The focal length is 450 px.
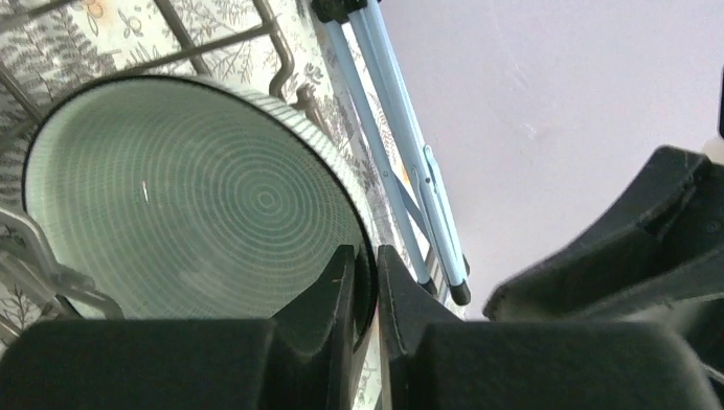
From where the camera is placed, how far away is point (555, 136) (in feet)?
1.957

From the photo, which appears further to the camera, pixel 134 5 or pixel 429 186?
pixel 429 186

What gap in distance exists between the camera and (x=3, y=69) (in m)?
0.157

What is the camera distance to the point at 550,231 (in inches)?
26.33

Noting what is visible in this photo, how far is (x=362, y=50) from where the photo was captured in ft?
1.253

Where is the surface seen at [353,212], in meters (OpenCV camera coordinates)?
(-0.002, 0.002, 0.132)

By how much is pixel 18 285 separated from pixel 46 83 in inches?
2.94

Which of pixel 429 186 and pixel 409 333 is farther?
pixel 429 186

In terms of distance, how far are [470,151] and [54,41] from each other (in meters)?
0.539

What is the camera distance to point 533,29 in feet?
1.765

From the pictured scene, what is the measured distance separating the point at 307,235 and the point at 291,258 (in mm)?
13

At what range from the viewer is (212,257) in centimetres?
17.0

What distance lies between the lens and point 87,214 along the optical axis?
0.511ft

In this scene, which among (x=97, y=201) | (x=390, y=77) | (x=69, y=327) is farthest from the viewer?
(x=390, y=77)

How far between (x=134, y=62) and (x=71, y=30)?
0.029 m

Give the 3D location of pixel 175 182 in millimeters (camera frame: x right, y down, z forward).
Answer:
(-65, -8, 158)

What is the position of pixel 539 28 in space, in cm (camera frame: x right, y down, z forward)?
(21.7, -21.6, 53.6)

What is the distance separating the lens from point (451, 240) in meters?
0.454

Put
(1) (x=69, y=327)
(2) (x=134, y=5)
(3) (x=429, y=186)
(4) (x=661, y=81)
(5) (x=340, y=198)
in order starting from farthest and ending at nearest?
(4) (x=661, y=81), (3) (x=429, y=186), (2) (x=134, y=5), (5) (x=340, y=198), (1) (x=69, y=327)

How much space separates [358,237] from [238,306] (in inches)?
2.58

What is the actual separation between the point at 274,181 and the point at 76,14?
0.384ft

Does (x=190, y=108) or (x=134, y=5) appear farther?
(x=134, y=5)

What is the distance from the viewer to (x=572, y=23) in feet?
1.717
